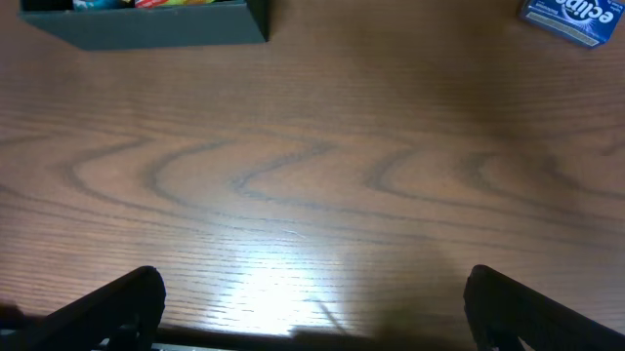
Operator: Is the blue packet at column 582, row 19 less than 80 centimeters from where the fingers end? Yes or no?
Robot: yes
